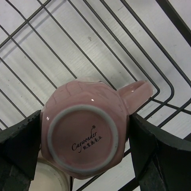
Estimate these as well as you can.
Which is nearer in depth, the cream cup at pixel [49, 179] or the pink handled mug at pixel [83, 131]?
The pink handled mug.

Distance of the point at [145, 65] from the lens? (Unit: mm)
~235mm.

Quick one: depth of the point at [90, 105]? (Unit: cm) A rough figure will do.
~10cm.

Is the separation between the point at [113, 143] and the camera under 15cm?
Yes.

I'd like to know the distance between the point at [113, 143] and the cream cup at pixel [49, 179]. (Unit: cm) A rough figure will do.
~7cm.

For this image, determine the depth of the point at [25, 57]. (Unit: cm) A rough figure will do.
~23cm.

